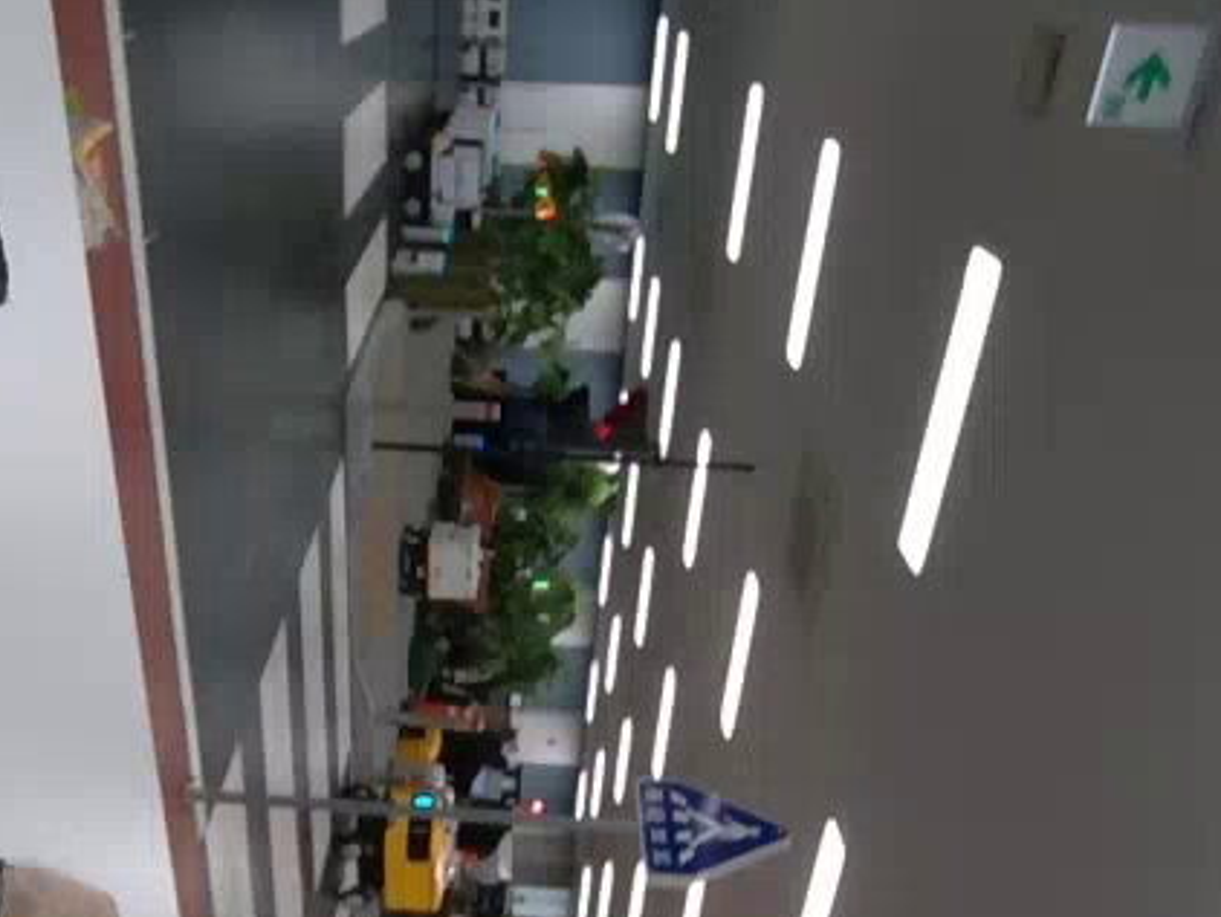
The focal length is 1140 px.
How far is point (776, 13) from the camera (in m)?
7.632
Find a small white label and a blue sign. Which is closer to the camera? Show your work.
Small white label: pixel (1153, 62), depth: about 271.8 cm
Blue sign: pixel (695, 834), depth: about 368.7 cm
Comparison: 271.8 < 368.7
Answer: small white label
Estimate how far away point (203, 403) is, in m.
3.855
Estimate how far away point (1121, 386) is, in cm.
314.2
